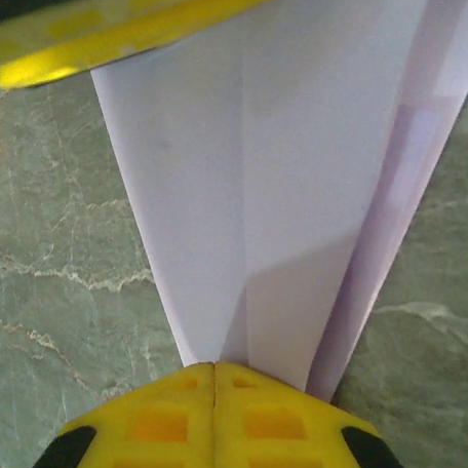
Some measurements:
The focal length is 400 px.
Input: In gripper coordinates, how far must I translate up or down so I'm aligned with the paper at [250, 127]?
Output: It's 5.5 cm up.
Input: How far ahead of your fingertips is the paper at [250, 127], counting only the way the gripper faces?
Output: 1.8 cm or so.
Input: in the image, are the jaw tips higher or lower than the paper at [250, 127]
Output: The jaw tips are lower in the image.
